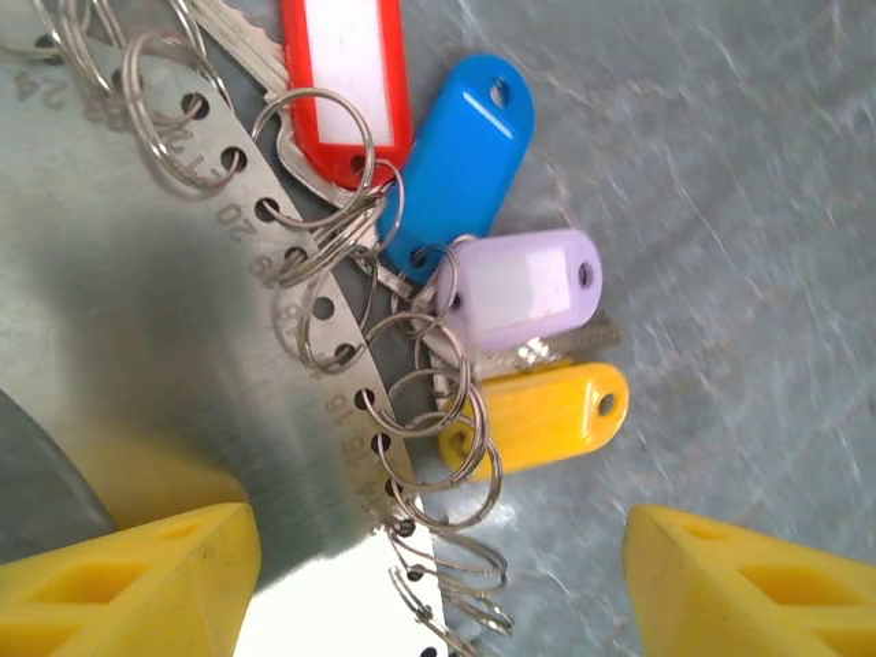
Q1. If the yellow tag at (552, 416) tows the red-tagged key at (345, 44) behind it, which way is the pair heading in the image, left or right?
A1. right

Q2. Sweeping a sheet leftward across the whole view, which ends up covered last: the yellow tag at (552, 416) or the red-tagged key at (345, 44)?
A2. the red-tagged key

